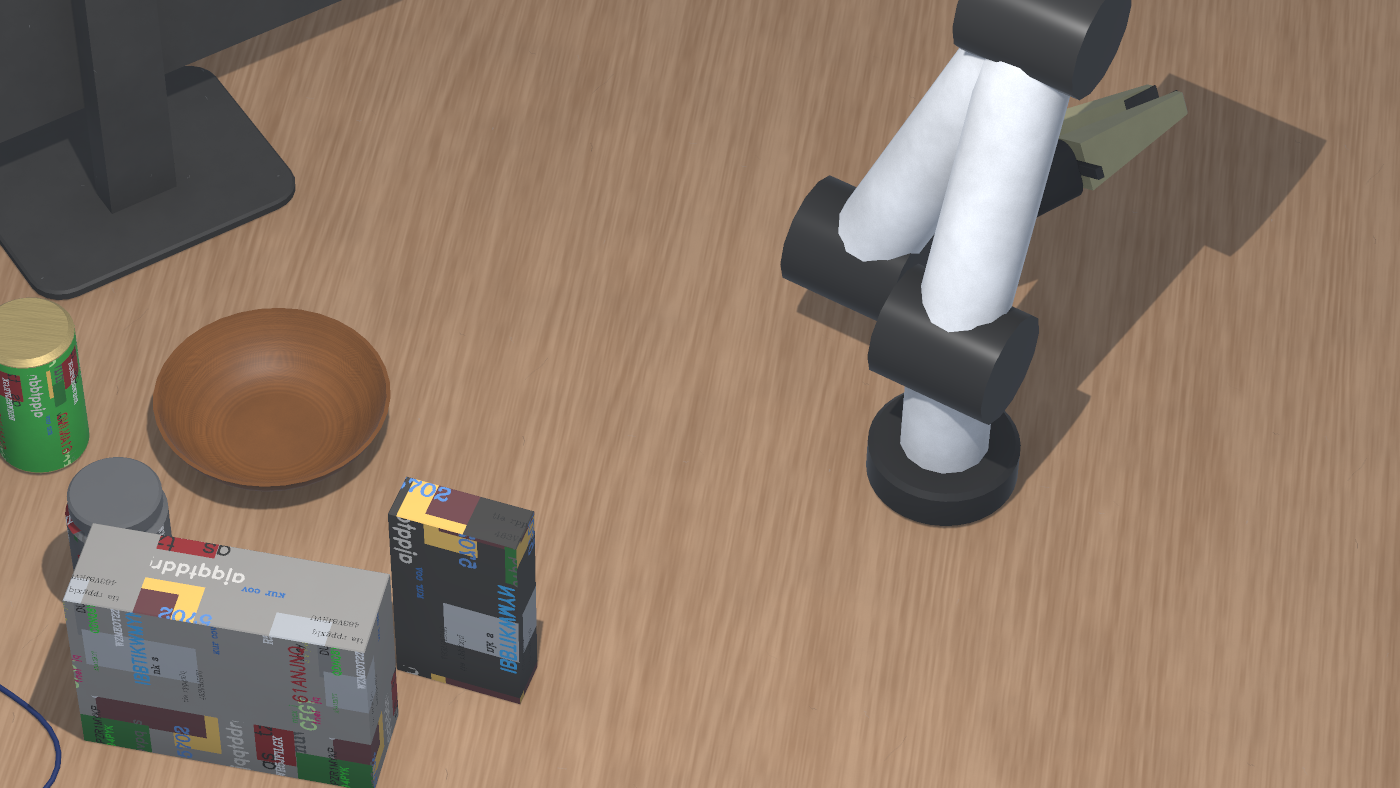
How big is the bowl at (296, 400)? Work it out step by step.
True size ≈ 16.9 cm
Edges: (153, 400), (389, 400)
Size in pixels = 389 - 153 = 236 px
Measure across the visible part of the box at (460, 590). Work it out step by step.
True size ≈ 9.8 cm
Edges: (392, 591), (535, 589)
Size in pixels = sqrt((535 - 392)^2 + (591 - 589)^2) = 143 px
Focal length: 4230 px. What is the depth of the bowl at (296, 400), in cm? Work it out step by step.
Distance from the camera = focal length * true size / size in pixels = 4230 * 16.9 / 236 = 302.9 cm
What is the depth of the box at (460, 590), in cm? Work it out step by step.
Distance from the camera = focal length * true size / size in pixels = 4230 * 9.8 / 143 = 289.9 cm
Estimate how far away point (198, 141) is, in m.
3.23
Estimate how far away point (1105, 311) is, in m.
3.15
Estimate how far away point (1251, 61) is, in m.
3.32
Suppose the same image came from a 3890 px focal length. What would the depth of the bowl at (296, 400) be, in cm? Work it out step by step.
Distance from the camera = focal length * true size / size in pixels = 3890 * 16.9 / 236 = 278.6 cm
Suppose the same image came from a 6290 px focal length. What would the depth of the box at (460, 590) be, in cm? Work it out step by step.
Distance from the camera = focal length * true size / size in pixels = 6290 * 9.8 / 143 = 431.1 cm
